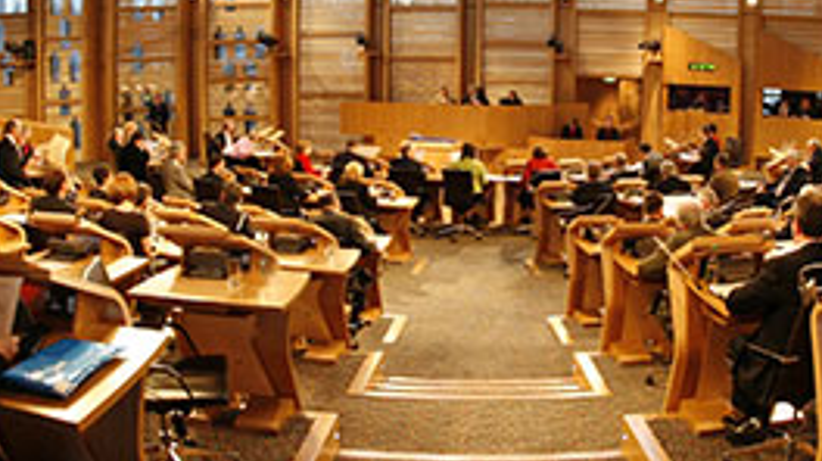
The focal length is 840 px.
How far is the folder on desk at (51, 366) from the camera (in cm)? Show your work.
Edges: (15, 393), (105, 341)
Real size ≈ 31.8 cm
Apparent size = sqrt((105 - 15)^2 + (393 - 341)^2) = 104 px
Depth = focal length * real size / apparent size = 840 * 31.8 / 104 = 256.8 cm
